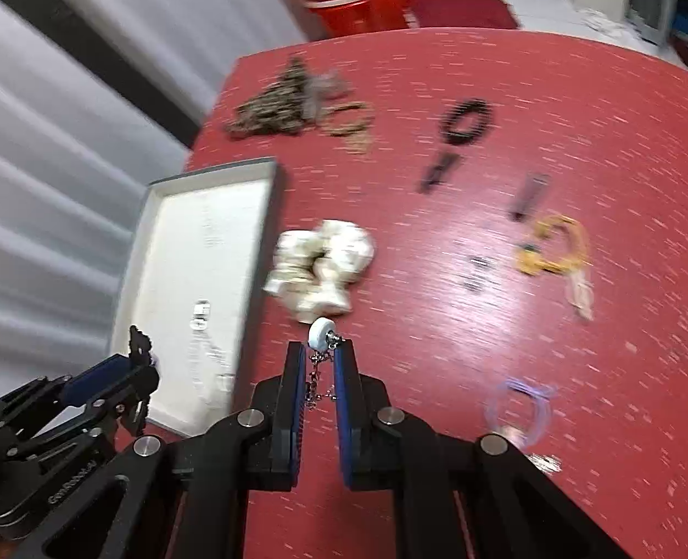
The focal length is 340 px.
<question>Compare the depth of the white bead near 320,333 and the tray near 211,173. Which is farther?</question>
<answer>The tray is further.</answer>
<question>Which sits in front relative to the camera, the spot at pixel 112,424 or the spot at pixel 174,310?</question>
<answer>It looks like the spot at pixel 112,424 is nearer.</answer>
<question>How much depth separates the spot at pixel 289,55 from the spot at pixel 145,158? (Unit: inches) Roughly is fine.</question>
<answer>3 in behind.</answer>
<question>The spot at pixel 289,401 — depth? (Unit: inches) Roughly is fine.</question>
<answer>Roughly 3 in.</answer>
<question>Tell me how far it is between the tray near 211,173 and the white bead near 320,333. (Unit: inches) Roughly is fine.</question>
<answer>Looks like 12 in.</answer>
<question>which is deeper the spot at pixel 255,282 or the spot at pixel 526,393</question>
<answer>The spot at pixel 255,282 is further.</answer>
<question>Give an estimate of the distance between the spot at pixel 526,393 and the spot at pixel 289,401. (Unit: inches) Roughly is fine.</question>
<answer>Straight line: 8 in.</answer>
